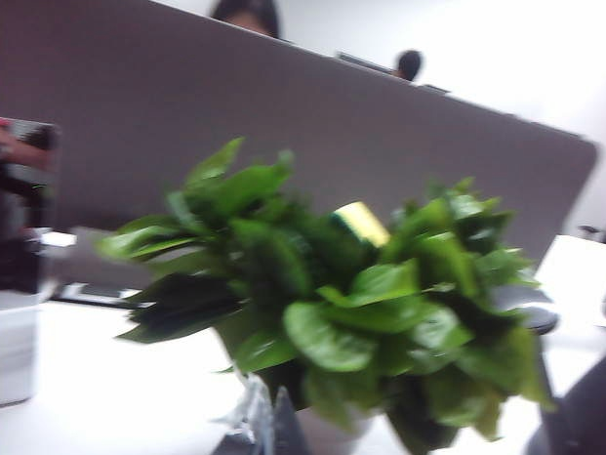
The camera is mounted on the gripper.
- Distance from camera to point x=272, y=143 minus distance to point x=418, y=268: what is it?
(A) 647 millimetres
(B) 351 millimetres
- B
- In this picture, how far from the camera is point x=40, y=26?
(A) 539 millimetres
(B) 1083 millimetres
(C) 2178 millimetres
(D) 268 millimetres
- A
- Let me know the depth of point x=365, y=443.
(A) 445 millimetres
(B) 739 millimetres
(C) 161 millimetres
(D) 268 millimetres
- A
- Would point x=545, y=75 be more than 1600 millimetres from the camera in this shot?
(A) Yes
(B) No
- A
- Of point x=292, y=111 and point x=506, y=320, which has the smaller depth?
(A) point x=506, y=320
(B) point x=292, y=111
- A
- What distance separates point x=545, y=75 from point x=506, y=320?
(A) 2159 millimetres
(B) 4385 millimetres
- B
